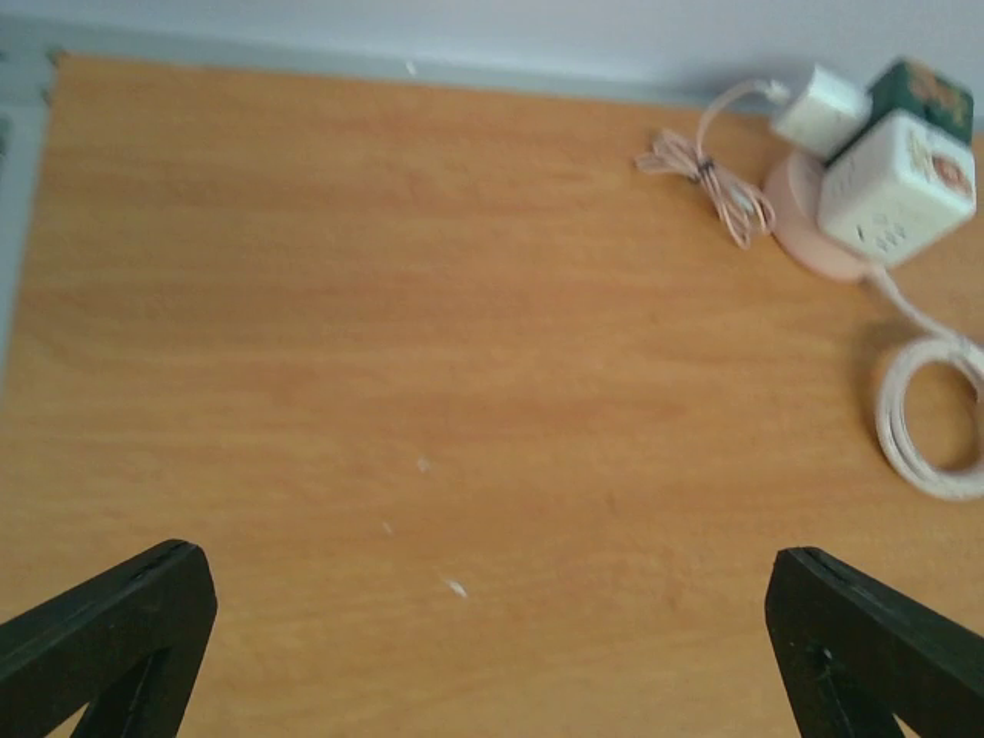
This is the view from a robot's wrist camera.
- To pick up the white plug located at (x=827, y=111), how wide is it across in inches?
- 1.8 in
